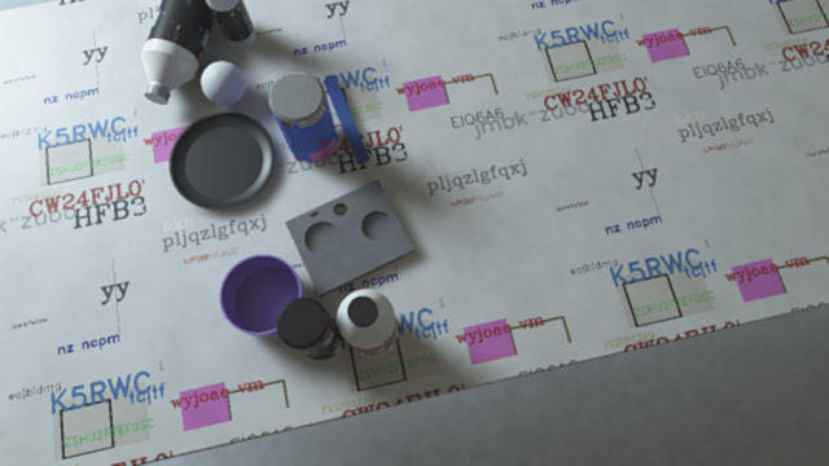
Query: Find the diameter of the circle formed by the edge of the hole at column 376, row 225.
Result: about 39 millimeters
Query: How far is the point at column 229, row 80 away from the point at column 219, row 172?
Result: about 120 millimeters
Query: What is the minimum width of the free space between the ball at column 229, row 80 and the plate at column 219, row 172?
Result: about 9 millimeters
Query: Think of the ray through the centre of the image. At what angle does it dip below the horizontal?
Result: about 73°
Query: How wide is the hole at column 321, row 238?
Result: about 44 millimeters
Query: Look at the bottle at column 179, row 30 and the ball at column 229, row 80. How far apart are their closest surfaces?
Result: about 15 millimeters
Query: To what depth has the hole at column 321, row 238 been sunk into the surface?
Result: about 7 millimeters
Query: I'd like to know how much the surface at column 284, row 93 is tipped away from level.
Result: about 0°
